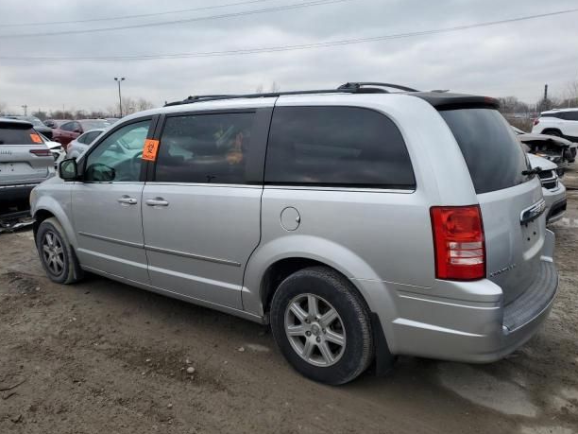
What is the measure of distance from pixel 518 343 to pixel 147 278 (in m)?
2.76

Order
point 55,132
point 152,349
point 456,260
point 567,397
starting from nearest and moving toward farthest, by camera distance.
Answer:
1. point 456,260
2. point 567,397
3. point 152,349
4. point 55,132

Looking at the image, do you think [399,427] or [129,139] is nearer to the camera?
[399,427]

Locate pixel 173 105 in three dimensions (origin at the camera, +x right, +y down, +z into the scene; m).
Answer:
(-0.97, -0.93, 3.92)

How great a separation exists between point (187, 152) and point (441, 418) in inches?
96.9

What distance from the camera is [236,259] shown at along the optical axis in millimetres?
3177

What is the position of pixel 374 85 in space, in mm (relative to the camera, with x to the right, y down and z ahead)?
(597, -917, 3277)

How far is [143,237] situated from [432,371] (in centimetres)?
238

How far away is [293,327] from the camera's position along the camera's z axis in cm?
301

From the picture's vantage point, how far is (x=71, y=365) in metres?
3.26

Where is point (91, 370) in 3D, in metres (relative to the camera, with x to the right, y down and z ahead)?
(-1.35, 1.05, 3.20)

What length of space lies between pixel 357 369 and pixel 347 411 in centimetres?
24

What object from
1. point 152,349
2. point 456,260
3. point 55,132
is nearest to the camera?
point 456,260

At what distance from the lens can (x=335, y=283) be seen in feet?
8.92

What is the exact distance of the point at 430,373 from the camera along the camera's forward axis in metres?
3.12

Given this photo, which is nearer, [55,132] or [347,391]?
[347,391]

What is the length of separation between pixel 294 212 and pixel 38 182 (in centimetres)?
599

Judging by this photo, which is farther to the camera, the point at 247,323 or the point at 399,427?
the point at 247,323

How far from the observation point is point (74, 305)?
169 inches

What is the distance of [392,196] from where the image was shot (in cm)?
251

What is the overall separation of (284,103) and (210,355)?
6.08 feet

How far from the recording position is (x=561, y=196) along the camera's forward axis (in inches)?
231

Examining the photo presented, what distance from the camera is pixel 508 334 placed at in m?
2.45
